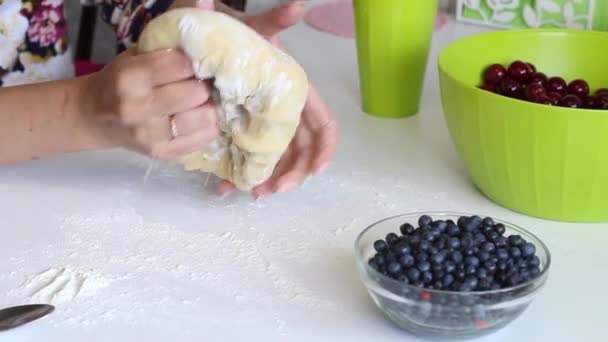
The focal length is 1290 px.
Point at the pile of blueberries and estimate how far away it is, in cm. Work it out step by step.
Location: (456, 255)
Endpoints: (376, 251), (538, 259)
Size in the image = √((538 − 376)² + (259 − 251)²) = 162 px
True size ≈ 12.2 cm
Distance = focal length × true size ÷ size in the image = 1290 × 12.2 ÷ 162 = 97.1 cm
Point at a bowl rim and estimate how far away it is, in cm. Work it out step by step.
Location: (436, 291)
Endpoints: (356, 257), (550, 261)
Size in the image = √((550 − 356)² + (261 − 257)²) = 194 px
True size ≈ 14.6 cm
Distance = focal length × true size ÷ size in the image = 1290 × 14.6 ÷ 194 = 97.1 cm
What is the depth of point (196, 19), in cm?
105.8
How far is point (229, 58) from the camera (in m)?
1.051
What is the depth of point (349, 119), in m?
1.376
